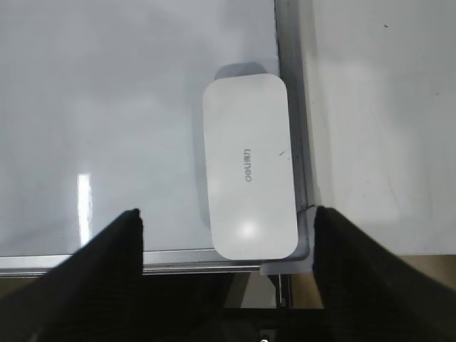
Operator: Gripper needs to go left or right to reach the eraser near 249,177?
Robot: Right
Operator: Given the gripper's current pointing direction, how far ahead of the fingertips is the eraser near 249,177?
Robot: 11.9 centimeters
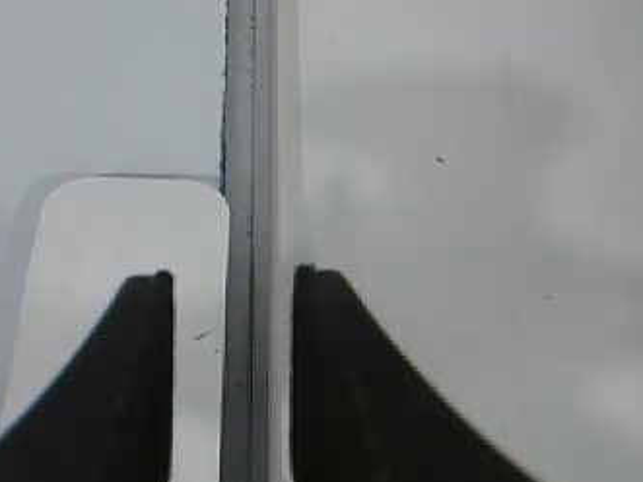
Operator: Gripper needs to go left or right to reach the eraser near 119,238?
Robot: Left
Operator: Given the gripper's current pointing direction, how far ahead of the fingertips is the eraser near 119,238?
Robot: 16.7 centimeters
